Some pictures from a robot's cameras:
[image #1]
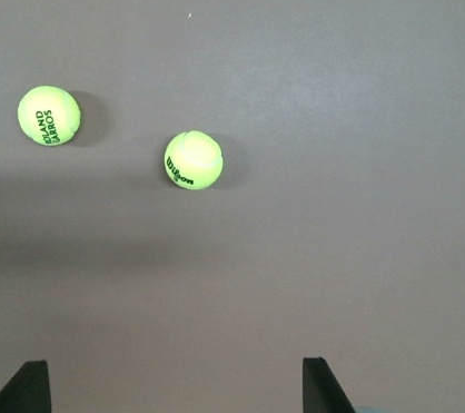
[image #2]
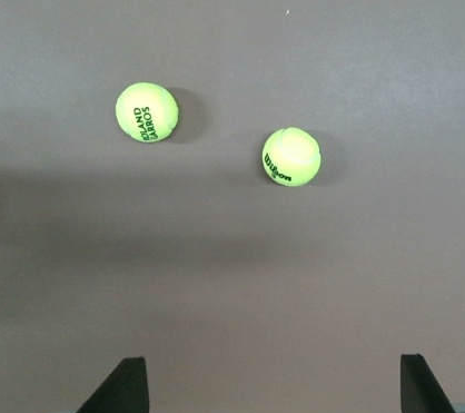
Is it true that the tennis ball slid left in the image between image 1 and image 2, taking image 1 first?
no

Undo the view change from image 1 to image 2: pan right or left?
right

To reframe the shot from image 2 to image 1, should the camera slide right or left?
right

